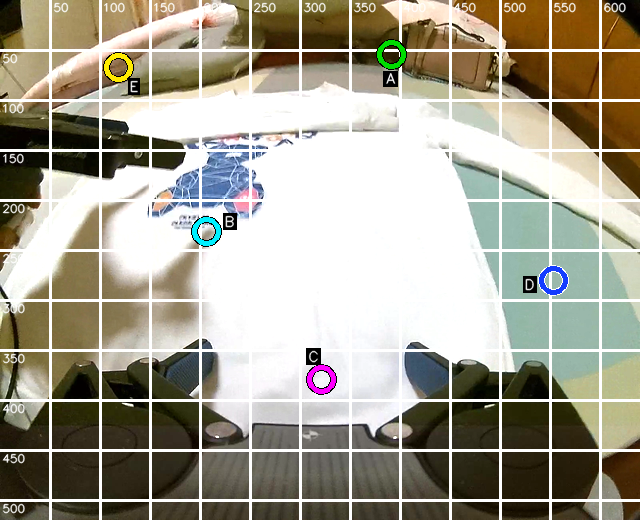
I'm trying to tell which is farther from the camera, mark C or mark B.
mark B
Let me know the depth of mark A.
around 583 millimetres
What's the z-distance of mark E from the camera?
around 646 millimetres
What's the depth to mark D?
around 168 millimetres
